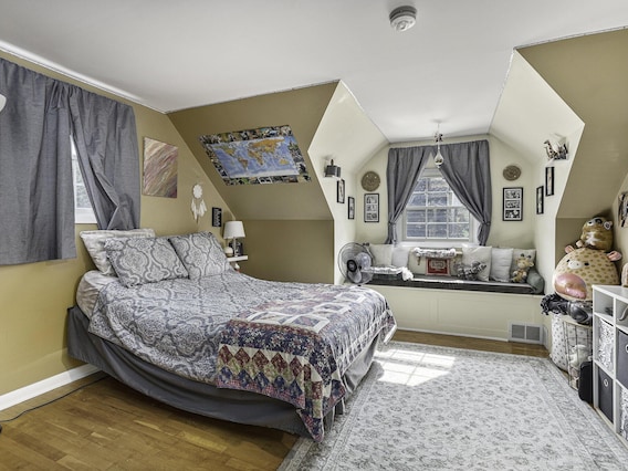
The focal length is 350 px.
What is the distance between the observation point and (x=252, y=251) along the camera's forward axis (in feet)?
15.8

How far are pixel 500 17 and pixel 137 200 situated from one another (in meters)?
3.21

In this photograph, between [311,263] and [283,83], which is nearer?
[283,83]

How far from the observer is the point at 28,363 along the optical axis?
2.58 m

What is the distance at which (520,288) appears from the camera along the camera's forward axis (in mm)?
3957

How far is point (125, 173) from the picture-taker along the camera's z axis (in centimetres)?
325

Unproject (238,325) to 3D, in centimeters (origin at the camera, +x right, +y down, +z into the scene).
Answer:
(-46, 54, 212)

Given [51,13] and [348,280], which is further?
[348,280]

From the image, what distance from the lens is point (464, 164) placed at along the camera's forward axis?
4740mm

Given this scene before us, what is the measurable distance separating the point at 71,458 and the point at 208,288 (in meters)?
1.46

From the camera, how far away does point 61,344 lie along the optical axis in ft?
9.17

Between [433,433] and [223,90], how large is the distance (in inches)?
123

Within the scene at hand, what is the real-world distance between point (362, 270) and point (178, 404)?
2.64m

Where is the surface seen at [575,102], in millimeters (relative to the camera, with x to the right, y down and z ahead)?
(1959, -1001, 2741)

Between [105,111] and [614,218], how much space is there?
15.0 feet

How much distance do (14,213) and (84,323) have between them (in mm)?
948

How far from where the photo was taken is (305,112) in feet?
11.0

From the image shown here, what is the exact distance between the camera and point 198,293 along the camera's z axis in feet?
9.37

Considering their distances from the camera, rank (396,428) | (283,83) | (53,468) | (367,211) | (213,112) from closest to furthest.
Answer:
(53,468) → (396,428) → (283,83) → (213,112) → (367,211)

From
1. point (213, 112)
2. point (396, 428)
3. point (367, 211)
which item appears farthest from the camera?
point (367, 211)

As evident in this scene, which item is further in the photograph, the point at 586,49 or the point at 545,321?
the point at 545,321

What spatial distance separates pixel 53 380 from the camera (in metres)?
2.73

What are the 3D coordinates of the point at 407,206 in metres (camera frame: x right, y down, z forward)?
(1.34, -0.42, 5.17)
